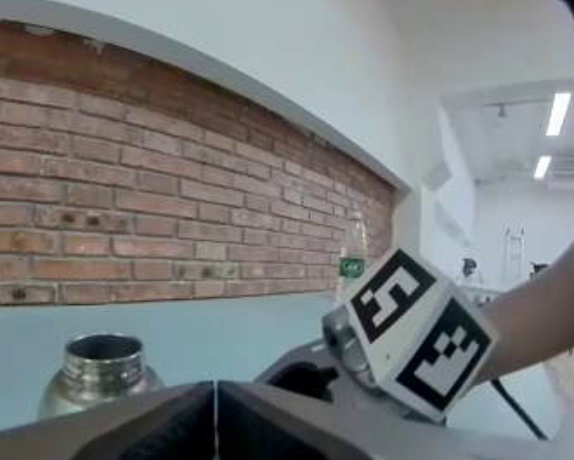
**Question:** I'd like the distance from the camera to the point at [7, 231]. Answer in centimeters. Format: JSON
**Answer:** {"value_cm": 33.6}

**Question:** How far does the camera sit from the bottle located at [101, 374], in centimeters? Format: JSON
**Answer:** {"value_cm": 7.5}

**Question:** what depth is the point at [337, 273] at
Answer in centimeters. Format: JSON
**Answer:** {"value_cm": 123.4}

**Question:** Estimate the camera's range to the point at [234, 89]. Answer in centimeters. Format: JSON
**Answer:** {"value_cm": 72.9}

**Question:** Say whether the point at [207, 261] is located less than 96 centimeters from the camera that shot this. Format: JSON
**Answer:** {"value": true}

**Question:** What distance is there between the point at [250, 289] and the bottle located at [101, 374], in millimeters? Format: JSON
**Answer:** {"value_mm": 770}

